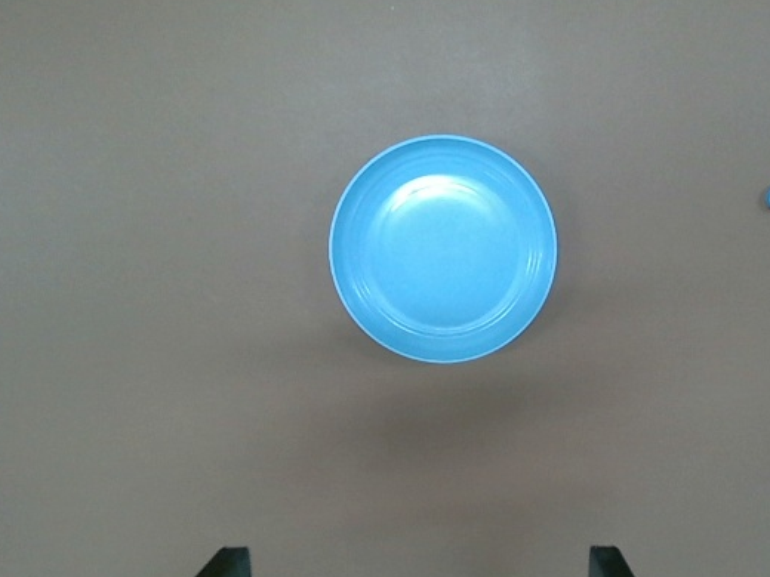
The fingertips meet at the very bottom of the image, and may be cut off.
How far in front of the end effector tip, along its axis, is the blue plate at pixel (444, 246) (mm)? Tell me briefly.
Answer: I'd say 360mm.
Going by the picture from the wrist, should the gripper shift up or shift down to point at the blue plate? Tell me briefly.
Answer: It's up.
